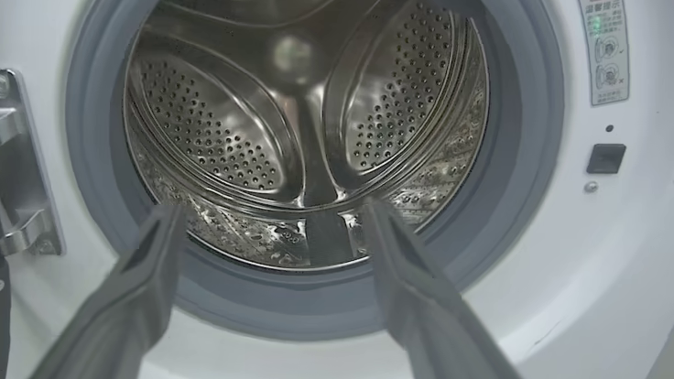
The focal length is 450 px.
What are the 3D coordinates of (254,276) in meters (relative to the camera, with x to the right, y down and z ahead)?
(-0.081, 0.086, 0.435)

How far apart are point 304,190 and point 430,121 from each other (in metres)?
0.23

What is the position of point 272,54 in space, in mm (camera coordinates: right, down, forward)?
(-94, -195, 644)

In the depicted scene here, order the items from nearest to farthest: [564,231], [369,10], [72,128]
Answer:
[72,128] < [564,231] < [369,10]

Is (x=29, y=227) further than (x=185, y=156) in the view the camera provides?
No

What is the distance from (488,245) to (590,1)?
179mm

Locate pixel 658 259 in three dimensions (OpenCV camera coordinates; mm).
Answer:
(239, 52, 360)

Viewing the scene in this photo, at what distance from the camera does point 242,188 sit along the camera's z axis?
2.431 feet

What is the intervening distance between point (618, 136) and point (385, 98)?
0.40 meters

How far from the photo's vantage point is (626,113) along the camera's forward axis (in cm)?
32.4

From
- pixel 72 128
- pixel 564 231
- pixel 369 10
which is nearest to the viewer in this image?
pixel 72 128

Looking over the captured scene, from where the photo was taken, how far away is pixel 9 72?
0.26 m

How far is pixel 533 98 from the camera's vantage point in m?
0.31

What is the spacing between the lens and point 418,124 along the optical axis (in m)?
0.72

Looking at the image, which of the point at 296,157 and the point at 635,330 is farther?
the point at 296,157

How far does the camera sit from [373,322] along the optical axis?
38.6 centimetres

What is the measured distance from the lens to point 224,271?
0.42 m

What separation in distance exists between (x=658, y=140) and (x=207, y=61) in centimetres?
53.5

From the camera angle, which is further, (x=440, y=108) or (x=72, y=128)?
(x=440, y=108)

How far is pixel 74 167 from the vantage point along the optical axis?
0.30m

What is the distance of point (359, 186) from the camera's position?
0.75 m

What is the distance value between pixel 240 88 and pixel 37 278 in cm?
40.8
